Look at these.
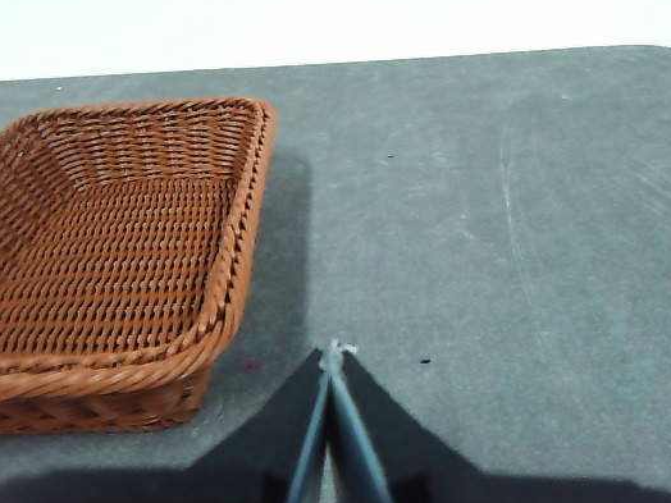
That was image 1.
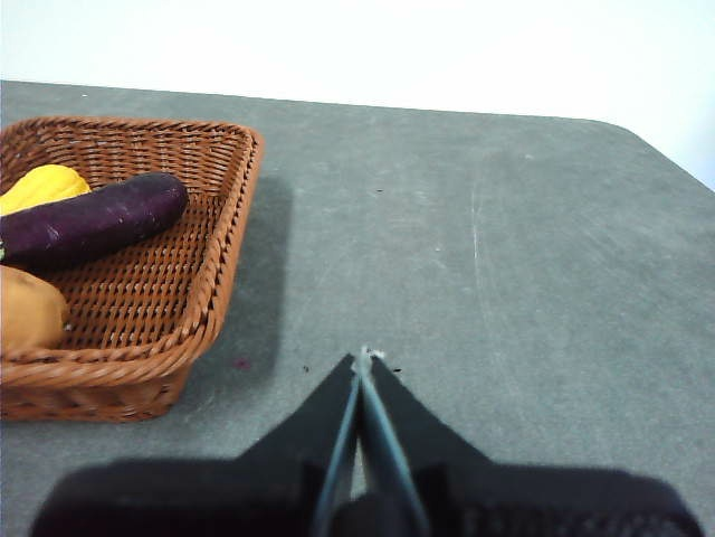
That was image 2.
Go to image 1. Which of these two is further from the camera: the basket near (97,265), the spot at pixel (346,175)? the spot at pixel (346,175)
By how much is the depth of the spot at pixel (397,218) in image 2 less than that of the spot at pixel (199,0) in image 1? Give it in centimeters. 21.9 centimeters
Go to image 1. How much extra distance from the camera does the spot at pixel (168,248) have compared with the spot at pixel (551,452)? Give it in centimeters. roughly 12.5 centimeters
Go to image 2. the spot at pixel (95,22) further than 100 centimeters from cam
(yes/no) no
